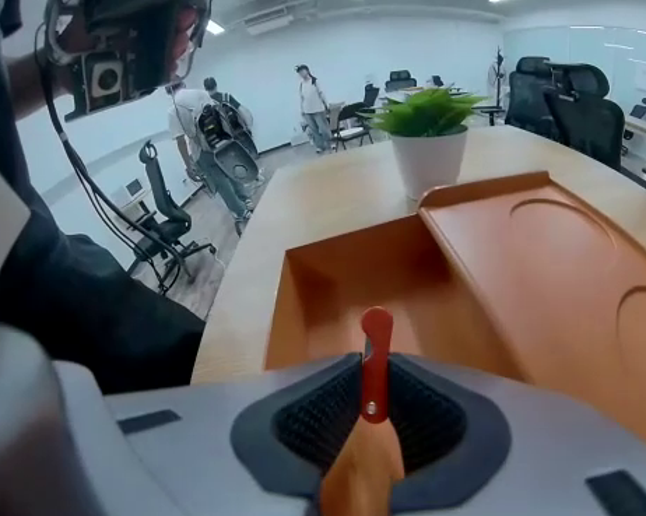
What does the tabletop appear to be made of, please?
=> It appears to be made of light-coloured wood or a wood-look laminate.
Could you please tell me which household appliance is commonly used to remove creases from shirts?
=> A clothes iron
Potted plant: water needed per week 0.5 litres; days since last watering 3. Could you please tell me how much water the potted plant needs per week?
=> The potted plant needs 0.5 litres of water per week.
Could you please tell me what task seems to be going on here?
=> The gripper is holding an item with a red tip near an open box, perhaps to put it inside.
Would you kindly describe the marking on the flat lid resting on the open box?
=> Curved, rounded outlines
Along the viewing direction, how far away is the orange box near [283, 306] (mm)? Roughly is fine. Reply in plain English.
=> It's about 159mm away.
